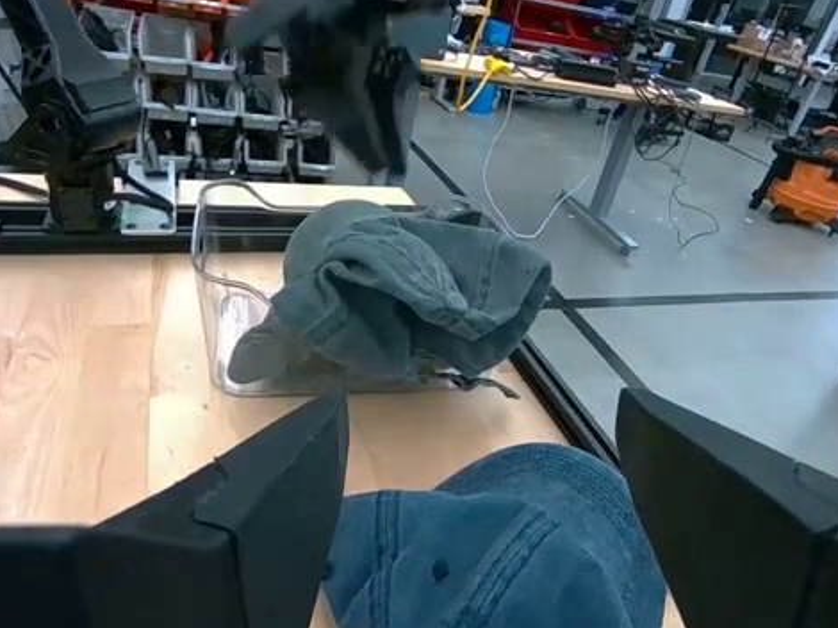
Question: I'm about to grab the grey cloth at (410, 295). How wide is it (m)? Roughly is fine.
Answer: ~0.12 metres

